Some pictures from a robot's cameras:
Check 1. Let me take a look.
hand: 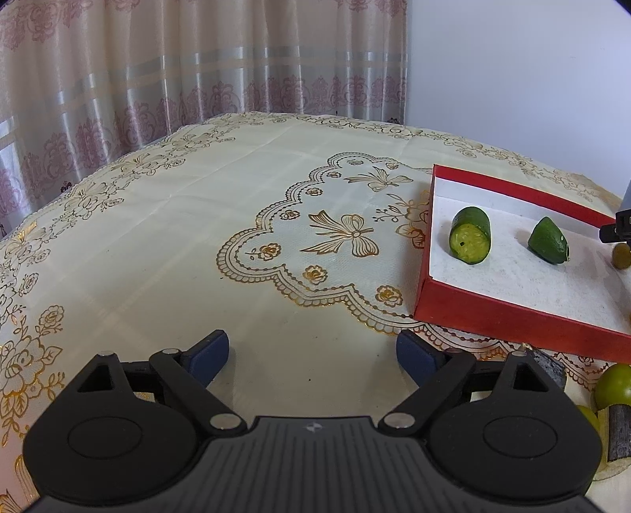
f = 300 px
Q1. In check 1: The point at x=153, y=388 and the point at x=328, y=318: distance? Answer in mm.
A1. 112

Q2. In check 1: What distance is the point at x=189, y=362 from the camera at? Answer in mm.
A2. 98

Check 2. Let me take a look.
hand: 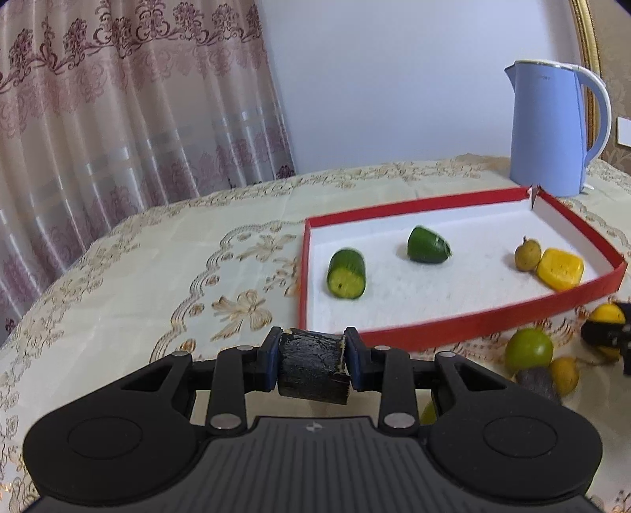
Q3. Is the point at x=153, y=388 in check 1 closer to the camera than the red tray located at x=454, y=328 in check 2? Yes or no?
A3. Yes.

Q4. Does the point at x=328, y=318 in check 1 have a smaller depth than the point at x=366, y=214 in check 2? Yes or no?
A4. Yes.

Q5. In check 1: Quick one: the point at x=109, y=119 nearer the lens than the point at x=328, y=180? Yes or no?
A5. No.

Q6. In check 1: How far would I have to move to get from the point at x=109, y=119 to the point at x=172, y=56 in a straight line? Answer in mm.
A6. 240

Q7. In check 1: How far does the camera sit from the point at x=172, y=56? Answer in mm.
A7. 593

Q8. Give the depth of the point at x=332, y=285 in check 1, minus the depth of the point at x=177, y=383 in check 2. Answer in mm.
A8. 124

